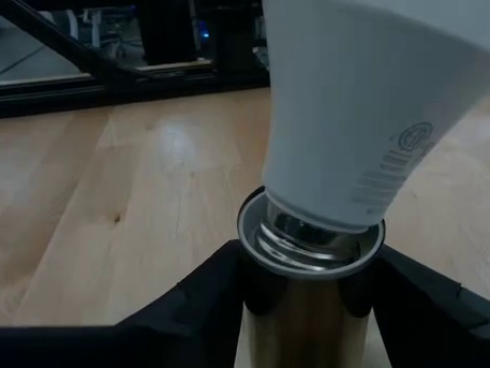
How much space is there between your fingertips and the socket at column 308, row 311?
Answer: Around 26 millimeters, I'd say.
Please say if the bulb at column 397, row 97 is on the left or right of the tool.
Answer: My answer: right.
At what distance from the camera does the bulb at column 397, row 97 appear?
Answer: Maybe 58 millimeters.
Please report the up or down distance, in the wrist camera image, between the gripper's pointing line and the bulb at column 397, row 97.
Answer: Jog 51 millimeters up.
